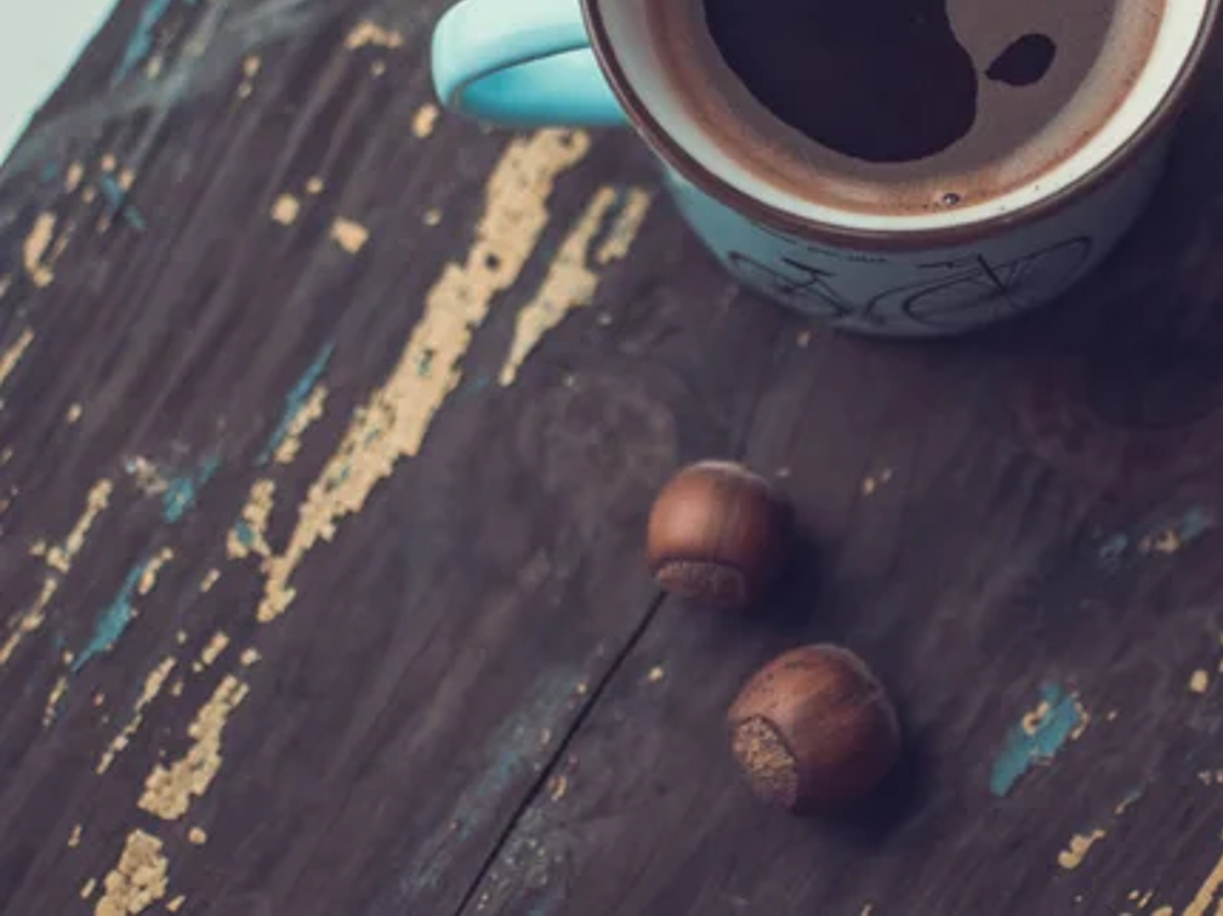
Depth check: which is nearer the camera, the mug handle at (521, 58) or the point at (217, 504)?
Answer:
The mug handle at (521, 58)
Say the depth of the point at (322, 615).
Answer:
15.8 in
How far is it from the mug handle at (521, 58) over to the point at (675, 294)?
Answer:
2.6 in
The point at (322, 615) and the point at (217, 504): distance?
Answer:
0.9 in
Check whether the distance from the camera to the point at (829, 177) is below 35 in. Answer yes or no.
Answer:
Yes
